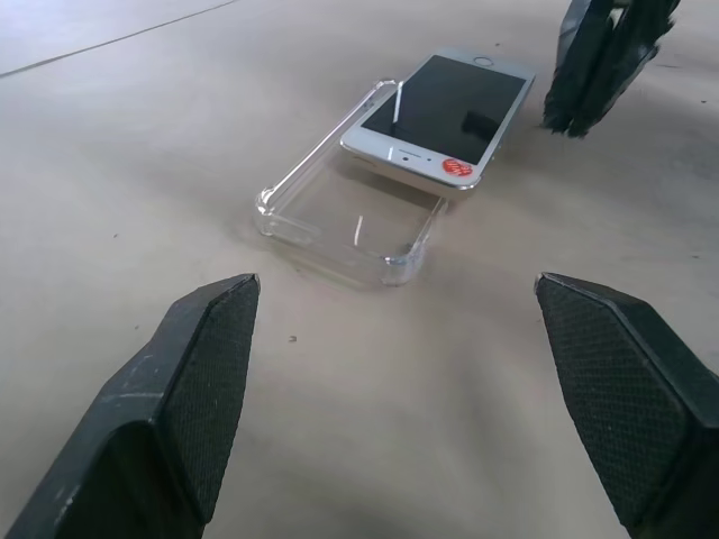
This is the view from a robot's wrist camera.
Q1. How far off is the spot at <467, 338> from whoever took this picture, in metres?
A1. approximately 0.127 metres

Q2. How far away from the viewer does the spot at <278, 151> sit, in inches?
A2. approximately 7.1 inches

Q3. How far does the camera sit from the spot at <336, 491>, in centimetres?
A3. approximately 9.5 centimetres

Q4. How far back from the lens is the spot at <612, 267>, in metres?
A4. approximately 0.153 metres

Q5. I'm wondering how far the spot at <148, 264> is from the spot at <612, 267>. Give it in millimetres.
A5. approximately 153 millimetres

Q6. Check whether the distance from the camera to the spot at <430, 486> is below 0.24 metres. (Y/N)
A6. Y

